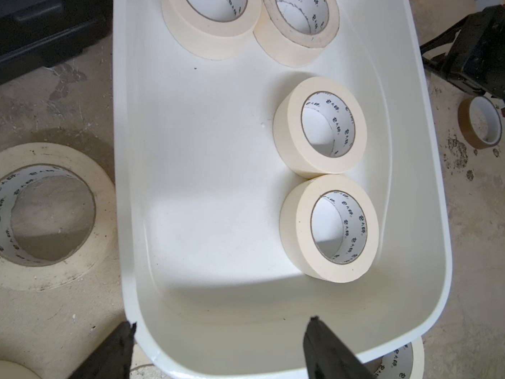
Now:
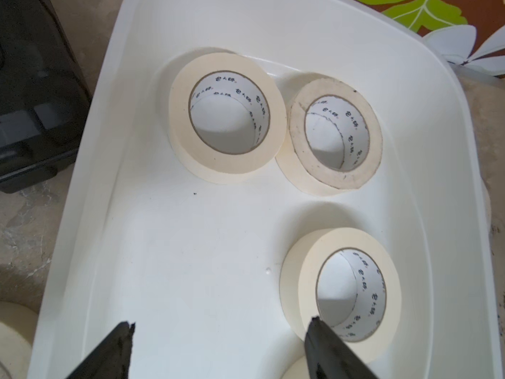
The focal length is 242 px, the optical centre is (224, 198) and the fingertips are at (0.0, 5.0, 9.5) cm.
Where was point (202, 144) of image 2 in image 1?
[197, 14]
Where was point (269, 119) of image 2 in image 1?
out of view
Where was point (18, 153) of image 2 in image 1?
[63, 7]
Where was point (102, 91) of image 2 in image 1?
out of view
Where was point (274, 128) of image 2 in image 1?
[251, 2]
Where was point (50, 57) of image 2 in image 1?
out of view
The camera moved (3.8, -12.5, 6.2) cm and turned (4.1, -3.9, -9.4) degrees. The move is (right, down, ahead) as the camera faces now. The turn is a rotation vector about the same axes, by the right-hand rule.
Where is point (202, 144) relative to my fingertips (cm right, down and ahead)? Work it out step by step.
Same point in image 1: (197, 14)
Lens distortion: small, but non-square pixels can throw off triangulation
Depth by eye ~ 21.6 cm
Right of the camera ~ -2.0 cm
Down from the camera ~ -4.5 cm
From the fingertips = (right, down, depth) - fingertips = (-2.0, -4.5, 21.6) - (0.0, 5.0, 9.5) = (-2.0, -9.5, 12.1) cm
Would closing now pinch that exact spot? no
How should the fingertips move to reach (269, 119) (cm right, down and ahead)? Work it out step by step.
Same point in image 1: out of view, so can't triangulate
Depth by eye ~ 23.8 cm
Right of the camera ~ 4.4 cm
Down from the camera ~ -7.3 cm
From the fingertips = (right, down, depth) - fingertips = (4.4, -7.3, 23.8) - (0.0, 5.0, 9.5) = (4.4, -12.3, 14.3) cm
Would closing now pinch that exact spot? no
